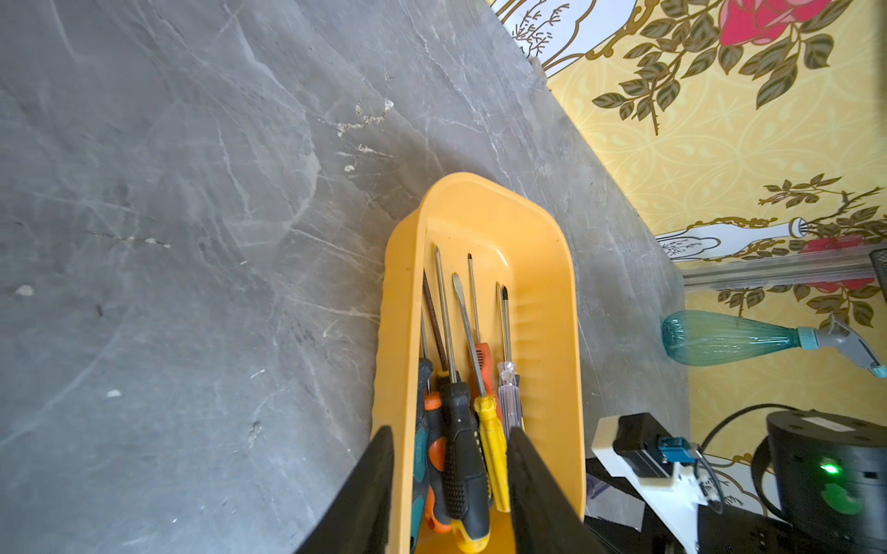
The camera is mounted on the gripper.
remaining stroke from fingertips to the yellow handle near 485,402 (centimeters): 9.9
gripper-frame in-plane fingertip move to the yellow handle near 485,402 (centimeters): 2.9 to the right; 9.7 down
